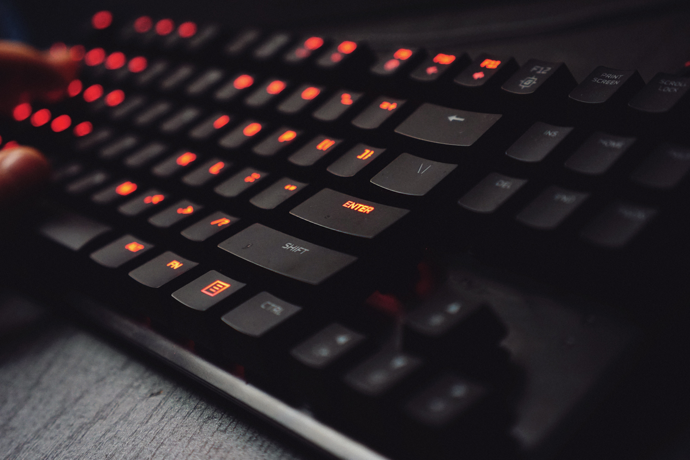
depth from camera for the illuminated key at (207, 290)
(Unit: millimetres)
216 mm.
camera to the keycap at (285, 254) distance pls
(Unit: millimetres)
217 mm.
Straight-line distance, the keycap at (285, 254) to the illuminated key at (207, 290)? (Unit: millimetres)
26 mm.
